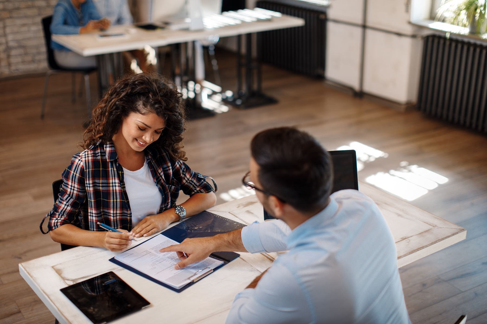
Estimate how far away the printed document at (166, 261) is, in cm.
160.4
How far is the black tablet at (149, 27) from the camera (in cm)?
469.5
